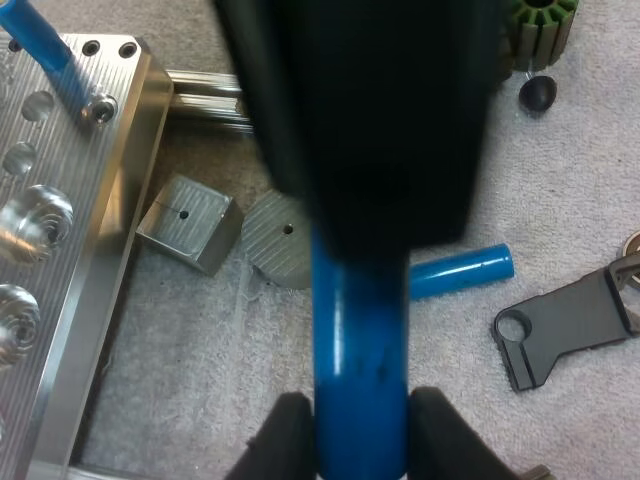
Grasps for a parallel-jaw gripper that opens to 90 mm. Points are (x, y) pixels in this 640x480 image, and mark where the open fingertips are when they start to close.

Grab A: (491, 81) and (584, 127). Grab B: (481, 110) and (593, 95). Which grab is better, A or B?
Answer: B

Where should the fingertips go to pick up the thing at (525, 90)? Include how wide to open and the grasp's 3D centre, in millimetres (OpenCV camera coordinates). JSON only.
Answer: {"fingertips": [[504, 108], [570, 96]], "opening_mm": 35, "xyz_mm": [113, -82, 338]}

